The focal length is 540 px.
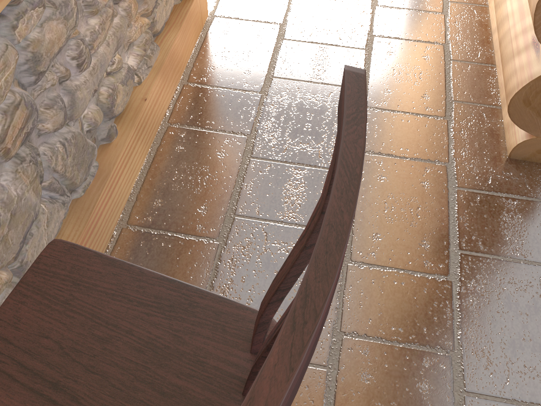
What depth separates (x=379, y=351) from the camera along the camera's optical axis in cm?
169

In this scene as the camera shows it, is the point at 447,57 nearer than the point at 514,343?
No

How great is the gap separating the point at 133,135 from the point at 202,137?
1.12 feet

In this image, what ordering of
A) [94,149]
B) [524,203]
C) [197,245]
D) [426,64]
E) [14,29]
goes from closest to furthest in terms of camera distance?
[14,29], [94,149], [197,245], [524,203], [426,64]

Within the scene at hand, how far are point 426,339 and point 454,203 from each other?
1.95 feet

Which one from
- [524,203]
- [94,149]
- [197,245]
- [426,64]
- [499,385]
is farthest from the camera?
[426,64]

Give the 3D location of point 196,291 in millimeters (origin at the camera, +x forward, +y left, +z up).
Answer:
(844, 116, -139)

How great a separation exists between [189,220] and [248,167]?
34cm

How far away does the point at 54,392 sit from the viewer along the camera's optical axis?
0.74 metres

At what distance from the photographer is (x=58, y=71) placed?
1.56 m

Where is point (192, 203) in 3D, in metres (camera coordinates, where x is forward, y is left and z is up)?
(2.04, 0.29, 0.00)

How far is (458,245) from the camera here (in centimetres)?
195

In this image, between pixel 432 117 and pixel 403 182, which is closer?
pixel 403 182

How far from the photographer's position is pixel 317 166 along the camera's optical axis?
2.18 meters

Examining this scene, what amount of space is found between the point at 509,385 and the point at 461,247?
502 mm

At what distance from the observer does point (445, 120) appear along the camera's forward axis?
7.75ft

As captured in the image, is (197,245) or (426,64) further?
(426,64)

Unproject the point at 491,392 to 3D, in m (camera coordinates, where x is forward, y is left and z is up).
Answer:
(1.62, -0.66, -0.57)

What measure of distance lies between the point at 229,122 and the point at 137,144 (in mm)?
437

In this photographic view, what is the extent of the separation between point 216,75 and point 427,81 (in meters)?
0.97

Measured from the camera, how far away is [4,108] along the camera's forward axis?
1315 mm

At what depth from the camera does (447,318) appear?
1.77 meters

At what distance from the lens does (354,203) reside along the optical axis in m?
0.36
